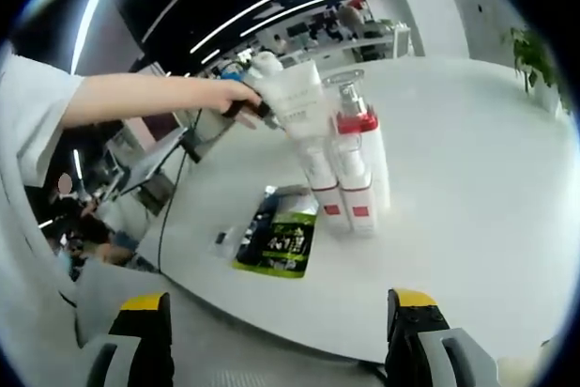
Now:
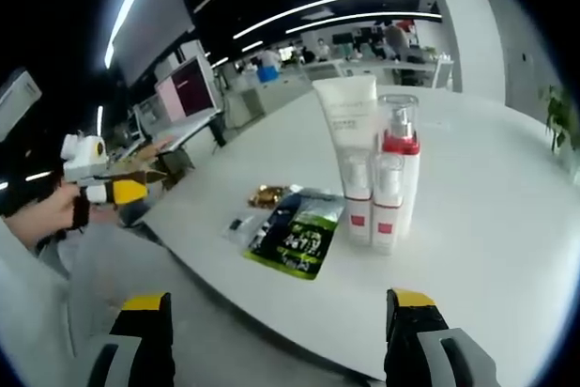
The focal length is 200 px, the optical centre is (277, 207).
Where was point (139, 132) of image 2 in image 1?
[117, 167]
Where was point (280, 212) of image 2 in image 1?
[259, 217]
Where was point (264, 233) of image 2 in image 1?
[248, 241]
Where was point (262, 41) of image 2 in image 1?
[219, 50]
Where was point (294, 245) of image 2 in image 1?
[278, 247]
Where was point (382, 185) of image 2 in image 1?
[345, 169]
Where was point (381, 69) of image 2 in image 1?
[340, 51]
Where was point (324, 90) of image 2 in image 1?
[267, 87]
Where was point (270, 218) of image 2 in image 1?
[251, 224]
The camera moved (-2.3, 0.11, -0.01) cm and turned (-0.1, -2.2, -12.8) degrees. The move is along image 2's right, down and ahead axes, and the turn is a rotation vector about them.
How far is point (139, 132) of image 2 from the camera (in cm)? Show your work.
Match in image 1: (117, 167)
Lens distortion: too large to triangulate
Depth ≈ 115.9 cm
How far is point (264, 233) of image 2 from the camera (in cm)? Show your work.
Match in image 1: (248, 241)
Lens distortion: small
Without the rotation = (248, 241) rotated by (0.1, 2.2, 12.8) degrees = (249, 234)
Disparity in x = 249 - 264 = -15 px
Pixels from centre = 249 - 277 = -28 px
Depth = (focal length × move right - pixels from centre × move ahead) / disparity = (200 × (-2.3) - (-28) × (-0.01)) / (-15) = (-460 - 0.28) / (-15) = -460.28 / (-15) = 30.7 cm
